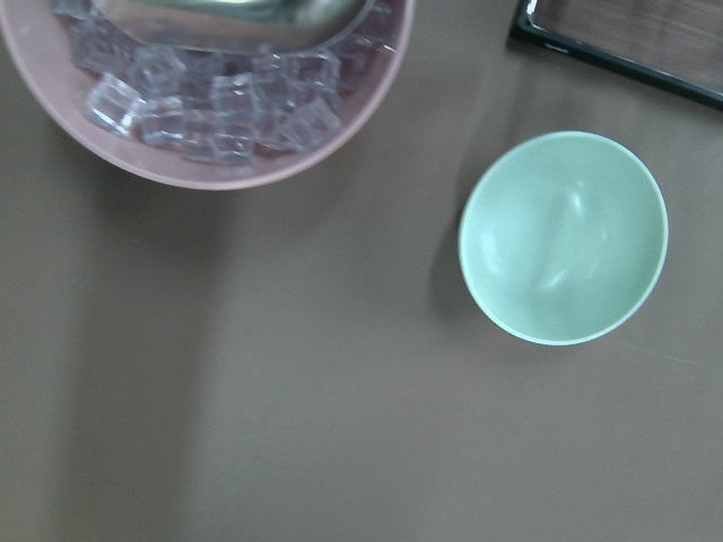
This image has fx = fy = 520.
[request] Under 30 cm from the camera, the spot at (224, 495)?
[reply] Nope.
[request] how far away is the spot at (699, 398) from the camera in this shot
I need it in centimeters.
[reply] 43.6 cm.
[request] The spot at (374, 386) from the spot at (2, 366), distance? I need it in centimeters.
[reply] 26.4 cm.
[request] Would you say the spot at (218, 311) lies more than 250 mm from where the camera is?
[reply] Yep.
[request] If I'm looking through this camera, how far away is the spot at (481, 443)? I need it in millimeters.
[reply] 417 mm.
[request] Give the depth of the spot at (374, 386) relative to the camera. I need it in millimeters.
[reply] 400 mm.
